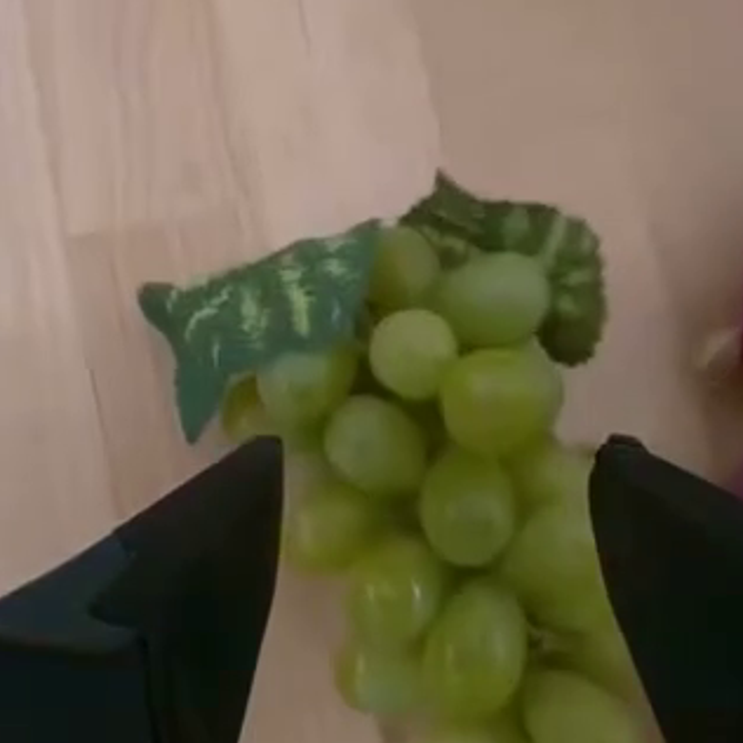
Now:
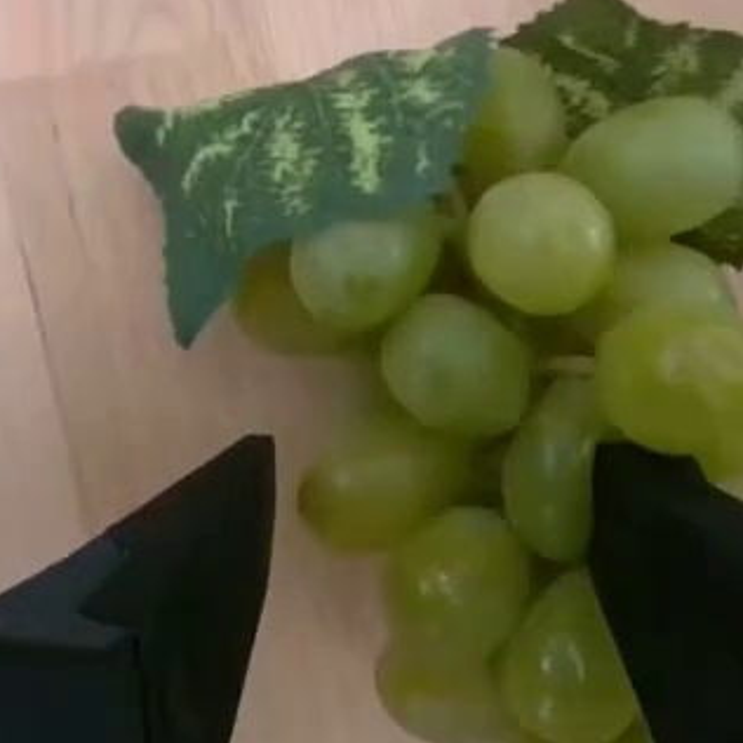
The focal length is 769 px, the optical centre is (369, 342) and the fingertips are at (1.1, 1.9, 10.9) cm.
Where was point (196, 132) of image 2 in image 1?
[193, 301]
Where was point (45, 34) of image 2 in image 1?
[111, 205]
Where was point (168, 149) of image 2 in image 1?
[174, 314]
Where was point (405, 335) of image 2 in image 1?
[337, 423]
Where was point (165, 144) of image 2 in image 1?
[173, 311]
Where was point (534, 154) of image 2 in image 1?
[416, 293]
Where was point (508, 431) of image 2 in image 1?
[417, 477]
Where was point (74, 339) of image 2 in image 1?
[121, 431]
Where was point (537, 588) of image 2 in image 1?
[448, 593]
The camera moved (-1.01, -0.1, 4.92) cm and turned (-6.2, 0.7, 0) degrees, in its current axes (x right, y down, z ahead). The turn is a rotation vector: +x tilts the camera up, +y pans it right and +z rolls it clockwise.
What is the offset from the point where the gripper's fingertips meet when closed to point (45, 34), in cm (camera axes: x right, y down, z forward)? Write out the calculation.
In image 1: (111, 205)
Lens distortion: small
Without the rotation = (111, 205) rotated by (6.2, -0.7, 0) degrees = (94, 116)
Shift in y = 116 - 34 = 82 px
Pixels from centre = 116 - 342 = -226 px
Depth = (focal length · move down - pixels from centre · move ahead) / shift = (769 · (-0.1) - (-226) · 4.92) / 82 = (-76.9 - (-1111.92)) / 82 = 1035.02 / 82 = 12.6 cm
Right of the camera = (x - centre x) · depth / focal length = (45 - 369) · 12.6 / 769 = -5.3 cm
Down from the camera = (y - centre y) · depth / focal length = (34 - 342) · 12.6 / 769 = -5.0 cm
Offset = (right, down, depth) - fingertips = (-5.3, -5.0, 12.6) - (1.1, 1.9, 10.9) = (-6.4, -6.9, 1.7) cm
Between the fingers? no
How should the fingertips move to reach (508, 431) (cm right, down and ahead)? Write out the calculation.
In image 1: (417, 477)
Lens distortion: small
Without the rotation = (417, 477) rotated by (6.2, -0.7, 0) degrees = (407, 392)
Shift in x = 407 - 508 = -101 px
Pixels from centre = 407 - 369 = 38 px
Depth = (focal length · move right - pixels from centre · move ahead) / shift = (769 · (-1.01) - 38 · 4.92) / (-101) = (-776.69 - 186.96) / (-101) = -963.65 / (-101) = 9.5 cm
Right of the camera = (x - centre x) · depth / focal length = (508 - 369) · 9.5 / 769 = 1.7 cm
Down from the camera = (y - centre y) · depth / focal length = (431 - 342) · 9.5 / 769 = 1.1 cm
Offset = (right, down, depth) - fingertips = (1.7, 1.1, 9.5) - (1.1, 1.9, 10.9) = (0.6, -0.8, -1.4) cm
Between the fingers? maybe
